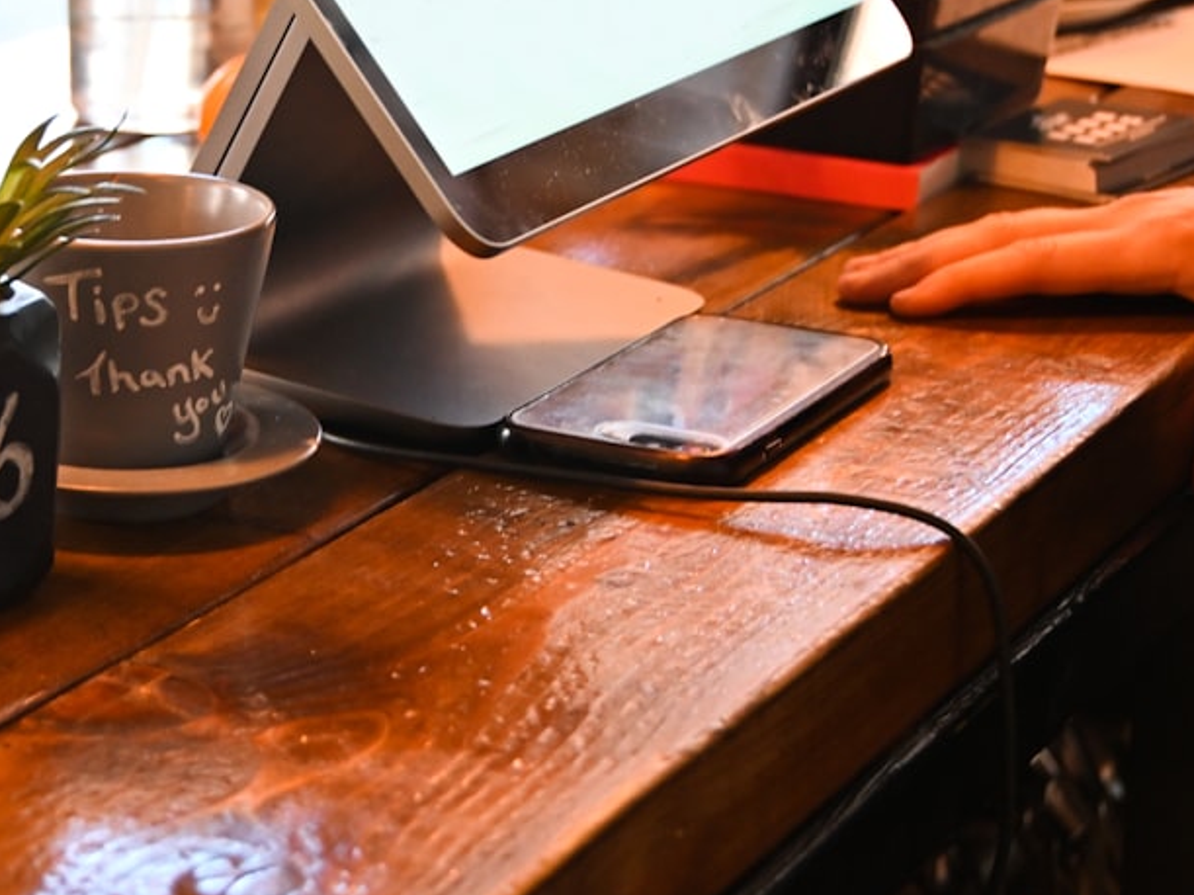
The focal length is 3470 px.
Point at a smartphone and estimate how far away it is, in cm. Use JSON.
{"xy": [702, 399], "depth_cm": 113.8}
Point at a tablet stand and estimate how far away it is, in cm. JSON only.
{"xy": [397, 272], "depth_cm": 124.0}
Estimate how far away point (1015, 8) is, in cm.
146.3
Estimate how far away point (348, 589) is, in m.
1.018
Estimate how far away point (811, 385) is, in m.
1.150
